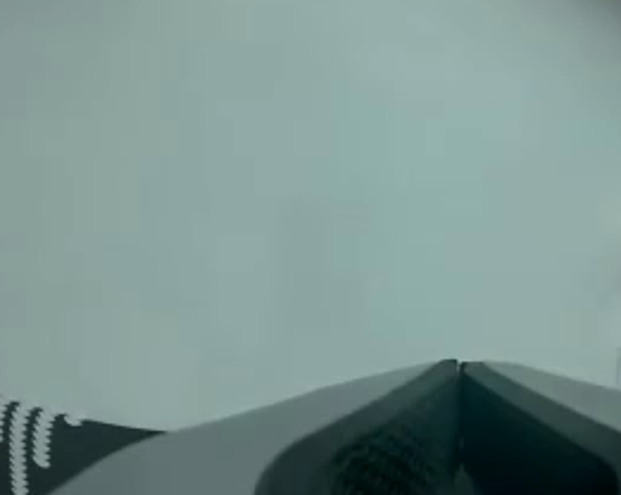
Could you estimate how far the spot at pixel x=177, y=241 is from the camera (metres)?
0.865 m.

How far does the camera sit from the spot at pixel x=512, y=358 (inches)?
37.2 in.

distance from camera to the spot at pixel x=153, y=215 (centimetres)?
85.9 cm.

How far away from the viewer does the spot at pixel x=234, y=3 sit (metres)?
0.858 m.

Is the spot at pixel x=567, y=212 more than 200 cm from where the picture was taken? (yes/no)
No.

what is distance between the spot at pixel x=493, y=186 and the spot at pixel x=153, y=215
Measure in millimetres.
893 mm.

